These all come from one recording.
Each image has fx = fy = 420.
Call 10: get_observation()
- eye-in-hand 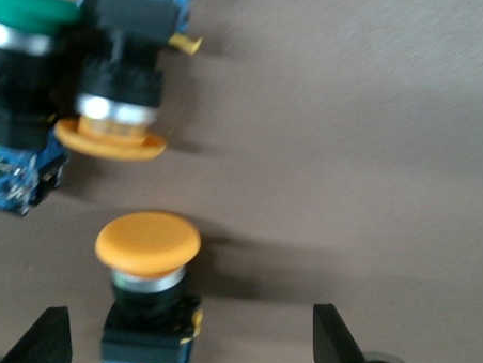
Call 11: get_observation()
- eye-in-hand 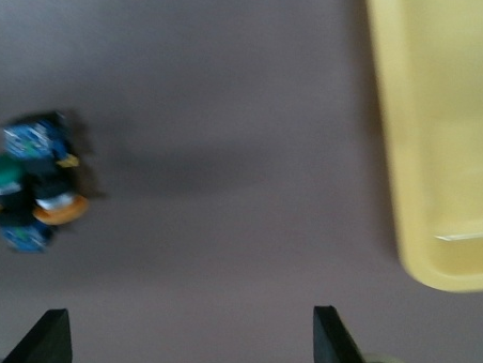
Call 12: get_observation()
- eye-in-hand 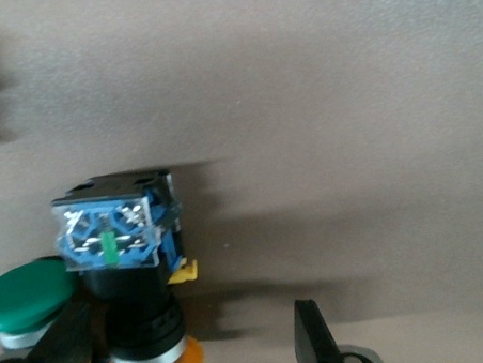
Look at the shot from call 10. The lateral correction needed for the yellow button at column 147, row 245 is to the left.
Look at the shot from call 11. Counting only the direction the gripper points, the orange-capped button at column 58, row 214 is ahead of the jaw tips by 6 inches.
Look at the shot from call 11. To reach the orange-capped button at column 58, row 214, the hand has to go left.
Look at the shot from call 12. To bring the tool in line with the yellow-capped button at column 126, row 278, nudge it left.
